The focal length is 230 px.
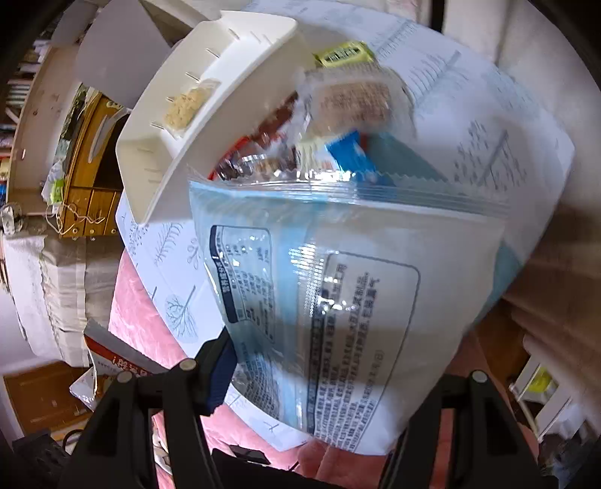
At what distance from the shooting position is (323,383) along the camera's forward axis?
0.073 meters

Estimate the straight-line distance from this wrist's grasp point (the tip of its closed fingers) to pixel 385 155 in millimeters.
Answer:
179

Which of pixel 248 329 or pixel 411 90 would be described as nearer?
pixel 248 329

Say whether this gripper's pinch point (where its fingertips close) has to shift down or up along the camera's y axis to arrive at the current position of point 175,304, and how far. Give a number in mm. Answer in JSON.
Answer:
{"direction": "down", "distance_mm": 44}

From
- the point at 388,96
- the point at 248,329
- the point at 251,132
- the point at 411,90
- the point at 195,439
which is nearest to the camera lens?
the point at 195,439

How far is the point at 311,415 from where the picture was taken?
0.272ft

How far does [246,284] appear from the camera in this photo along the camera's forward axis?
81 mm

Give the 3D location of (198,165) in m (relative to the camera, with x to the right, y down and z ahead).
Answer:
(-0.117, -0.106, 0.228)

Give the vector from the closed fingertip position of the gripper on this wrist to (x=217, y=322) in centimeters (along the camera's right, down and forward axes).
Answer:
(-12.2, 5.7, 18.0)

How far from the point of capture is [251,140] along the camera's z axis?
24.9 cm

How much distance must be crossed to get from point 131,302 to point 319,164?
0.801 meters

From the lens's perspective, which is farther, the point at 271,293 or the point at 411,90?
the point at 411,90

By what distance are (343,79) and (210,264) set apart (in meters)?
0.205

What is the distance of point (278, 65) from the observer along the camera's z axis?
0.565ft

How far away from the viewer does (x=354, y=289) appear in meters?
0.059

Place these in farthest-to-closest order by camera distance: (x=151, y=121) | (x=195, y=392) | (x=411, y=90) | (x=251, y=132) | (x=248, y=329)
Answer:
(x=151, y=121) → (x=251, y=132) → (x=411, y=90) → (x=248, y=329) → (x=195, y=392)

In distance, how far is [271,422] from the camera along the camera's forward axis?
0.289 meters

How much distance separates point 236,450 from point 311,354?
795mm

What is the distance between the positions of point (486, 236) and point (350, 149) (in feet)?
0.567

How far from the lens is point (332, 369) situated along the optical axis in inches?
2.72

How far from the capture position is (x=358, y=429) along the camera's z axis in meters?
0.070

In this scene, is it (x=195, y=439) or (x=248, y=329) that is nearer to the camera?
(x=195, y=439)

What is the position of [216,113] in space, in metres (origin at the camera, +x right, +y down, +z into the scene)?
(-0.083, -0.142, 0.183)

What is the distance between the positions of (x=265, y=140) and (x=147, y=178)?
24.1 centimetres

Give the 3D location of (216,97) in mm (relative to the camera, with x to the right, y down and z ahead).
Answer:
(-138, -261, 289)

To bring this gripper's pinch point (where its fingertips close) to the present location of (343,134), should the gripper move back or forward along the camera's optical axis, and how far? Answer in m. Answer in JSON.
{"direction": "forward", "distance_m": 0.057}

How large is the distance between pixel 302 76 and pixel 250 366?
28.4 centimetres
